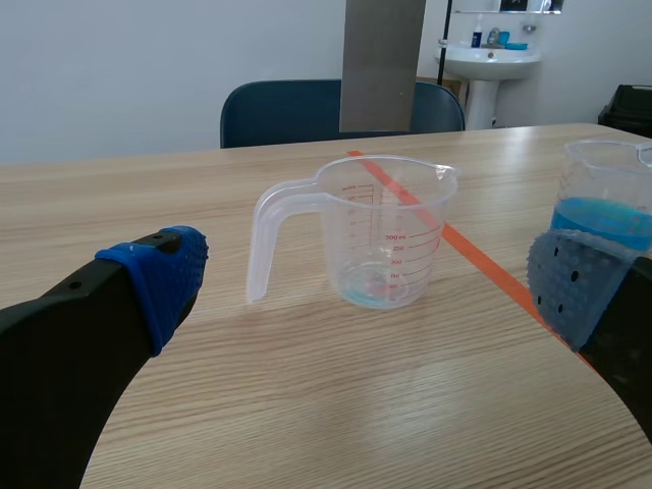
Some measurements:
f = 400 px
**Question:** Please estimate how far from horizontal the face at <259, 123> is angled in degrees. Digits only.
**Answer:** 63

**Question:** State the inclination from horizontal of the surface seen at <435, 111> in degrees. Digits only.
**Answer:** 60

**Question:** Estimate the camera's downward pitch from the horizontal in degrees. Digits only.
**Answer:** 30

